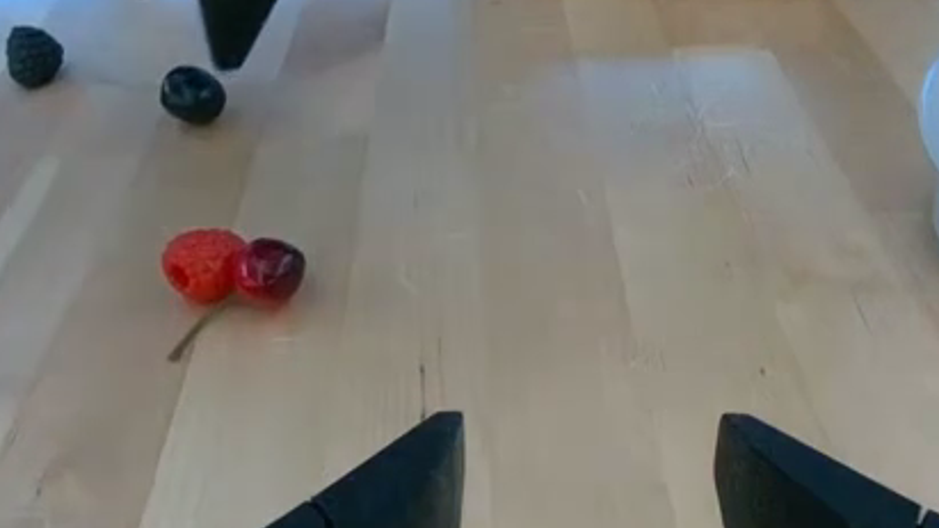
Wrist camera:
Q: Considering only straight-line distance, is the dark berry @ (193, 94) more than 12 cm from the gripper's fingertips?
A: yes
Q: Relative to the dark berry, which way is the blackberry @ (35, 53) in the photo: right or left?
A: left
Q: In the picture, is the blackberry further left or further right than the red cherry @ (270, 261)?
A: left
Q: In this photo, would you say the blackberry is down or up from the red cherry?
A: up
